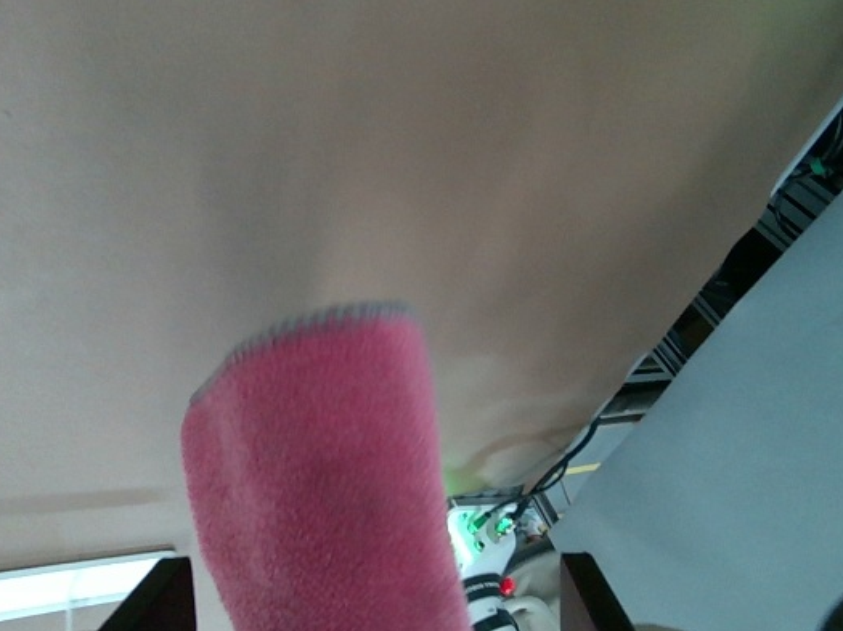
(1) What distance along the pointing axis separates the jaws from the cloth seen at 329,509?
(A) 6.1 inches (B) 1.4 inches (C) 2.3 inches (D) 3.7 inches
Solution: (C)
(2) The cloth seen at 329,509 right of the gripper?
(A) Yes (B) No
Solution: (B)
